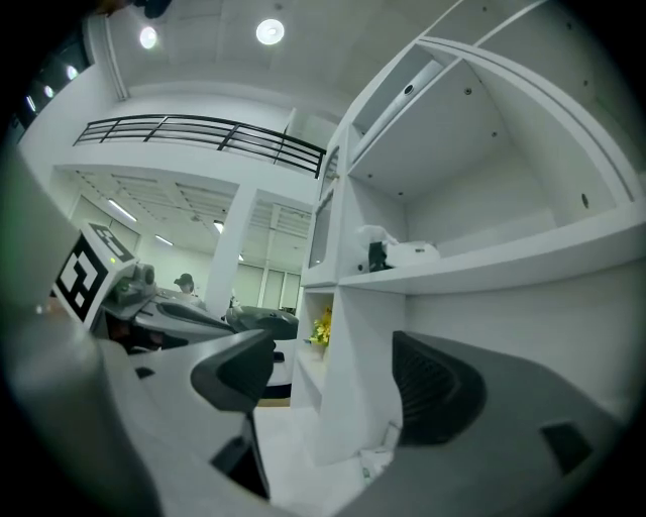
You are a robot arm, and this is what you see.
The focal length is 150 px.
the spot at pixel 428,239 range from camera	38.9 cm
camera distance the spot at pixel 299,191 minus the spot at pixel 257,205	-37.4 cm
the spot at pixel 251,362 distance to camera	6.1 cm
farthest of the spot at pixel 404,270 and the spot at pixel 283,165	the spot at pixel 283,165
